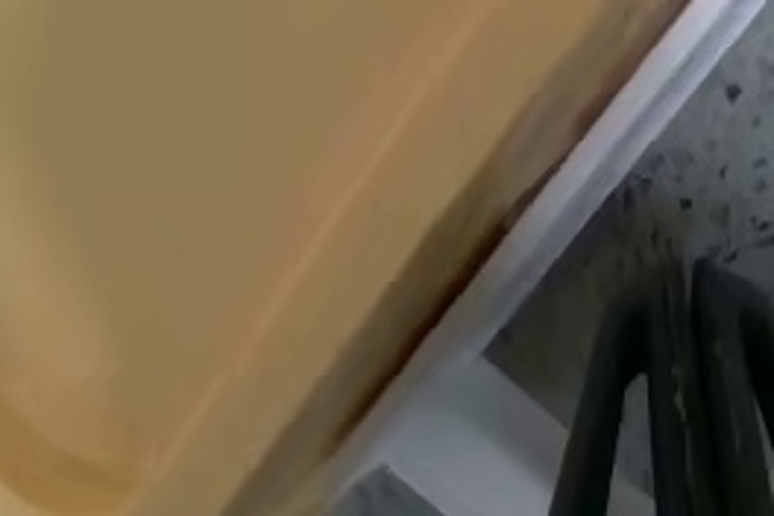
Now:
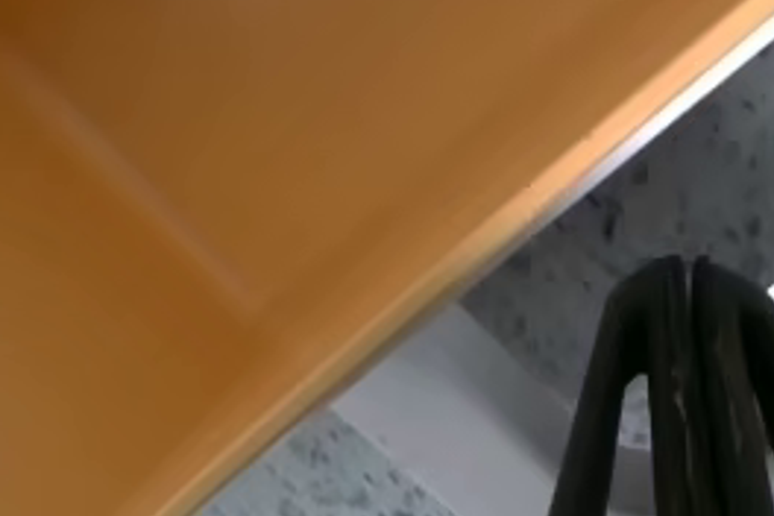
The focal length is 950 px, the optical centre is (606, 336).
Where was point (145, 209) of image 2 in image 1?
out of view
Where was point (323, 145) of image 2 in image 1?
out of view
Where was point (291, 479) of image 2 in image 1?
out of view
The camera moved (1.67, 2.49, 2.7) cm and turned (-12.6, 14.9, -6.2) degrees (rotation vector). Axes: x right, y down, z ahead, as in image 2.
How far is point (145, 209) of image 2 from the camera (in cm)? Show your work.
Match in image 1: out of view, so can't triangulate
Depth by eye ≈ 12.6 cm
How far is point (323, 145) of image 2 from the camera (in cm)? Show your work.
Match in image 1: out of view, so can't triangulate
Depth by eye ≈ 12.2 cm
